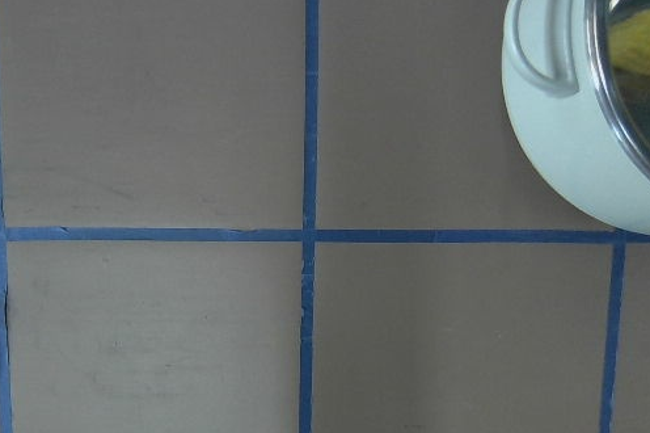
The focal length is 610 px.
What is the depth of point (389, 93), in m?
0.454
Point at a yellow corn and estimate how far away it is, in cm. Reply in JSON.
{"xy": [642, 41], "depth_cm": 36.6}
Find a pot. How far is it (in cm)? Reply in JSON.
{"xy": [590, 58], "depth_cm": 31.9}
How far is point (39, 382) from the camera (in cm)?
48.2
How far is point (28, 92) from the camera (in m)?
0.456
